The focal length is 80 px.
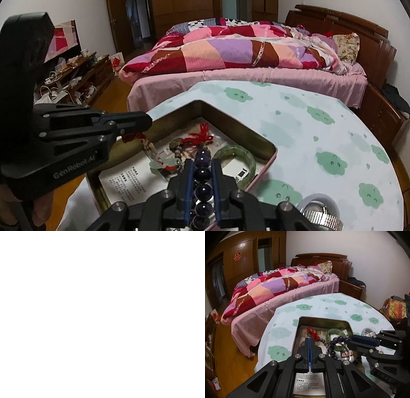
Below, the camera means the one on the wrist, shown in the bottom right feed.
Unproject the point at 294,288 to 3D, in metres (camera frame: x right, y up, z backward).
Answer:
(-0.167, 0.368, -0.881)

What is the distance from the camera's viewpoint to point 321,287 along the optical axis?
3.677 ft

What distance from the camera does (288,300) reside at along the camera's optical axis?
0.792m

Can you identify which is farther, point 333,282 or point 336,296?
point 333,282

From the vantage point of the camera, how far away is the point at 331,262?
1.430 metres

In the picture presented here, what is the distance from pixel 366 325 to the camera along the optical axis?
0.865 feet

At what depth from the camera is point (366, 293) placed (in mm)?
1430

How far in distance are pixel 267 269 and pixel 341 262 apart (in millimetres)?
3073

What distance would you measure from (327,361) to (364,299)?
6.772 feet

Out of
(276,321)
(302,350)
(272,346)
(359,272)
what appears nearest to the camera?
(302,350)

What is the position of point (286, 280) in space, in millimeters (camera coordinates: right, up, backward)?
(-256, 459, -824)

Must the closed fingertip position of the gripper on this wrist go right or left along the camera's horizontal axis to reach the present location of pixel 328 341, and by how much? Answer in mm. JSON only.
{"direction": "right", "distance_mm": 54}

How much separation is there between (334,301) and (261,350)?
1.253ft

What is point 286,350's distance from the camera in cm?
18.1

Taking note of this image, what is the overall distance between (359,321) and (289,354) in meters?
0.294

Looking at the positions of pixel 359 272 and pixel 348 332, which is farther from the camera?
pixel 359 272

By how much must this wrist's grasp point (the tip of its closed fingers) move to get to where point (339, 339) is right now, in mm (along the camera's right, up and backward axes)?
(62, -5, -12)

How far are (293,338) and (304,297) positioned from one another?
2.622 ft

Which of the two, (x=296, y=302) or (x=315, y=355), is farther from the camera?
(x=296, y=302)

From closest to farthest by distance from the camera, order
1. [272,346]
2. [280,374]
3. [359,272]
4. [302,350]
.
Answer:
[280,374]
[302,350]
[272,346]
[359,272]

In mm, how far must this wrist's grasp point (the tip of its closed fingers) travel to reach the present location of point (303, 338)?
89

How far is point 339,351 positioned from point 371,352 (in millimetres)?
114

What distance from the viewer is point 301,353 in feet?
0.286

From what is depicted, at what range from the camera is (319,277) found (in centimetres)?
117.7

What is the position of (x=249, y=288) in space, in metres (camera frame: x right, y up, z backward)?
(-0.703, 0.375, -0.695)

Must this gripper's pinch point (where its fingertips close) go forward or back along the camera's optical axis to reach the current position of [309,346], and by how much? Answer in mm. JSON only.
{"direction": "back", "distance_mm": 32}

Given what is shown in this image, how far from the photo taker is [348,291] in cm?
140.5
